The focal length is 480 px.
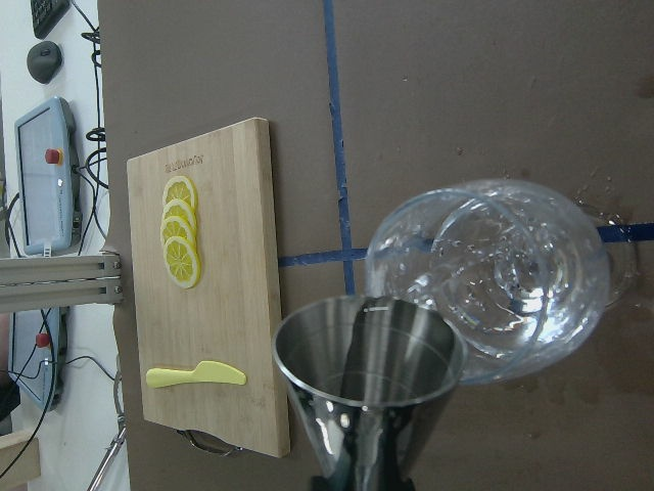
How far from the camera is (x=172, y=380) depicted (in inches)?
21.49

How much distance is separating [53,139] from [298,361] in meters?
0.971

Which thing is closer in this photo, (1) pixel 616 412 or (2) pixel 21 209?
(1) pixel 616 412

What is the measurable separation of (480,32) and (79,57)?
2.822 feet

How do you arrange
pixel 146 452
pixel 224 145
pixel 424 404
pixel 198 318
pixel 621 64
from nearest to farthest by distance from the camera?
pixel 424 404 < pixel 621 64 < pixel 224 145 < pixel 198 318 < pixel 146 452

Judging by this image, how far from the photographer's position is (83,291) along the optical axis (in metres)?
0.601

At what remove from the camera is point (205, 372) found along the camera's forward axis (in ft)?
1.675

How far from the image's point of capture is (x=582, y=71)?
0.983ft

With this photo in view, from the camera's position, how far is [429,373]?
15.9cm

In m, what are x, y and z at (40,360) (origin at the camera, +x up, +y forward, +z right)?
(-0.236, 0.995, -0.603)

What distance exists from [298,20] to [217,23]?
0.398 ft

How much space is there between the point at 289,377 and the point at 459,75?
28.7cm

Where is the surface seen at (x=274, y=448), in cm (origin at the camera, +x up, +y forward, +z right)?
(-19.2, 45.6, -5.1)

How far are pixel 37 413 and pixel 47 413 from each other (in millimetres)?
51

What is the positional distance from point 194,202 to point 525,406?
0.373m

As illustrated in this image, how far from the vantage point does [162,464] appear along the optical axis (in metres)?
0.602

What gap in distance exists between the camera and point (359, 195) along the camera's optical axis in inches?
16.03

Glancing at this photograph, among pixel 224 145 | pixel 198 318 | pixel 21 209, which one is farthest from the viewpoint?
pixel 21 209

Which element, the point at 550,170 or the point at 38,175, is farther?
the point at 38,175

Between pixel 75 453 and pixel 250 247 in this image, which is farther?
pixel 75 453

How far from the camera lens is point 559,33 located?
1.008ft

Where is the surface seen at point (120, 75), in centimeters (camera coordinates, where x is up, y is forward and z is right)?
(23.3, 63.8, -27.9)

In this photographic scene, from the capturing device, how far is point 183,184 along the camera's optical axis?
526 millimetres
